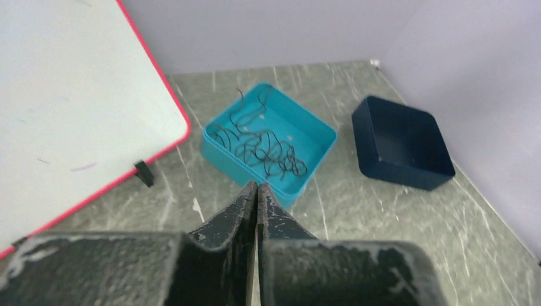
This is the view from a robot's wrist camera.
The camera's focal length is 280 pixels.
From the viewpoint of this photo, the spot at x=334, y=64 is 74.5cm away.
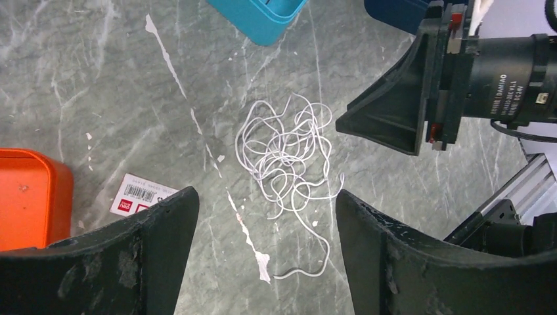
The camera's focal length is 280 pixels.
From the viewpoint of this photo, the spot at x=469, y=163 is 50.3cm away.
